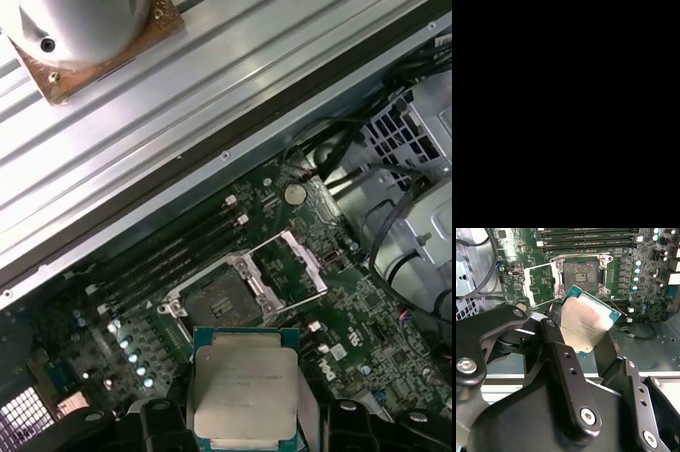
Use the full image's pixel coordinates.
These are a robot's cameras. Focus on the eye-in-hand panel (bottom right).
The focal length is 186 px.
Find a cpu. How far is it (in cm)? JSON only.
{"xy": [584, 323], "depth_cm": 14.7}
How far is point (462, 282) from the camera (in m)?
0.247
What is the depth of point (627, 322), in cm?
35.8
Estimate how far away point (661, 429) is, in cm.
9.4
